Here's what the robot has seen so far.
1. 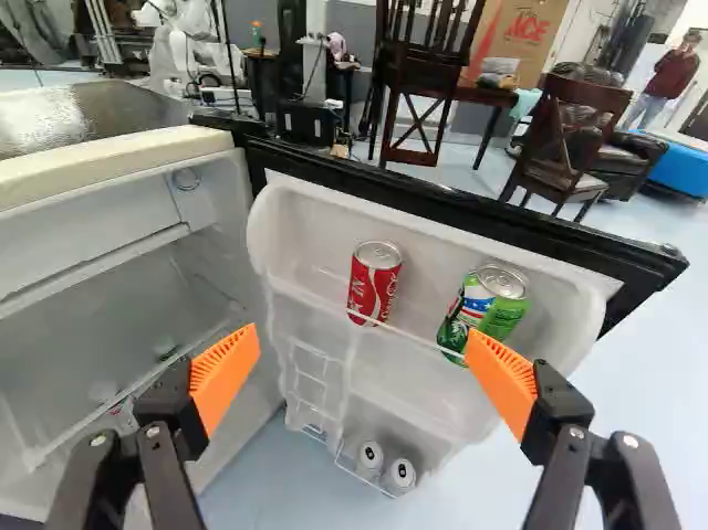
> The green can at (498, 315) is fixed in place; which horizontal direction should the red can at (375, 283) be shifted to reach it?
right
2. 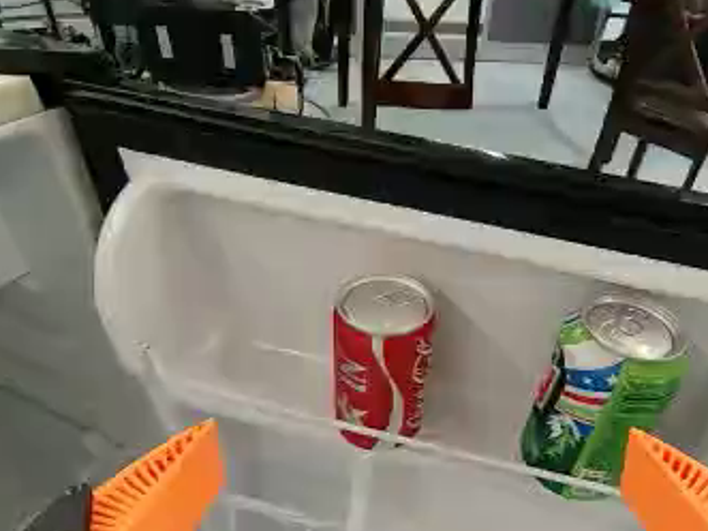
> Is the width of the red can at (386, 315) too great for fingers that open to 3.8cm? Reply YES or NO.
YES
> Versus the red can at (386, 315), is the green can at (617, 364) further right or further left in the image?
right
